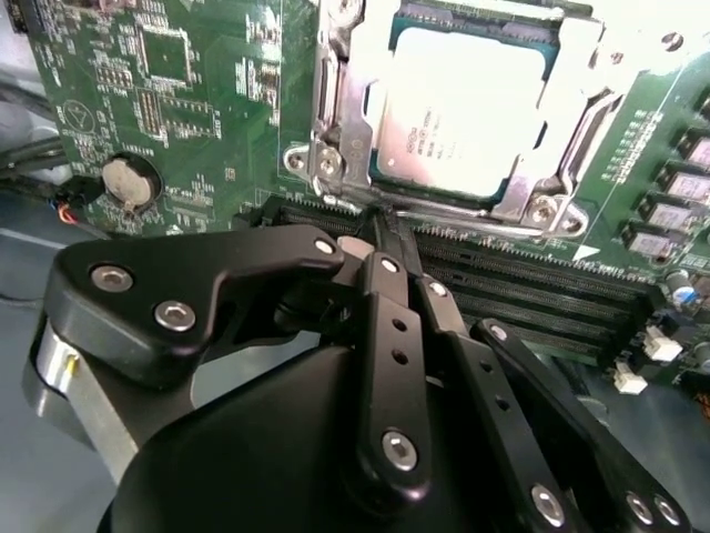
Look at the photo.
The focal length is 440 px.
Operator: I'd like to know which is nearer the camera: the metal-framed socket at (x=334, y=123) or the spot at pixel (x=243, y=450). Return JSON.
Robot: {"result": "spot at pixel (x=243, y=450)"}
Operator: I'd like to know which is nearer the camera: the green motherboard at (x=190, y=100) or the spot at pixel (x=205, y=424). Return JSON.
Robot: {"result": "spot at pixel (x=205, y=424)"}
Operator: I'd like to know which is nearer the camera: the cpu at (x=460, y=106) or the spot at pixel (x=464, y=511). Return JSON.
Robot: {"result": "spot at pixel (x=464, y=511)"}
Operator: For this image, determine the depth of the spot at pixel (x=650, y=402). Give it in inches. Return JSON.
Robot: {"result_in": 6.8}
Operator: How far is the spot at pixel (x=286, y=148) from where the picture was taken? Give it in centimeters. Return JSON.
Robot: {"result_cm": 15.1}
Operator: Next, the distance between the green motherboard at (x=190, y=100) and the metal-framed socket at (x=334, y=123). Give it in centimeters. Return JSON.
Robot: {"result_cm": 5.3}
